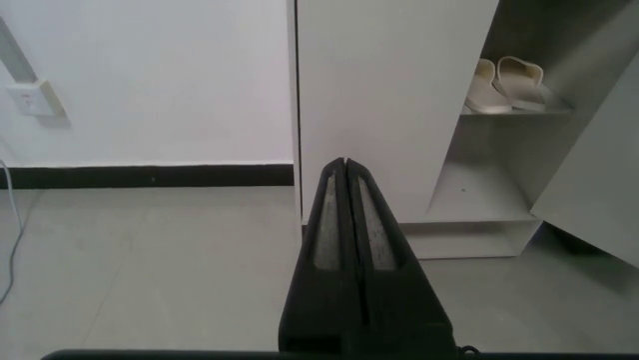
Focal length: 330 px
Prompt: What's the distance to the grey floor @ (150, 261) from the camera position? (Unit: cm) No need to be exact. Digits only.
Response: 67

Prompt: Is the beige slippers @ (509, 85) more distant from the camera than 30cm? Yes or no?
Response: Yes

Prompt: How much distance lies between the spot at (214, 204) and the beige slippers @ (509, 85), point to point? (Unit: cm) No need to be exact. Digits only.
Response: 64

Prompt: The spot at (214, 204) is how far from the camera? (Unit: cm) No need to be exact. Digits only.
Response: 77

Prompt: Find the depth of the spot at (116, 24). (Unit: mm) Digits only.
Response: 571

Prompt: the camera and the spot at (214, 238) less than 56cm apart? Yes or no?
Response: No

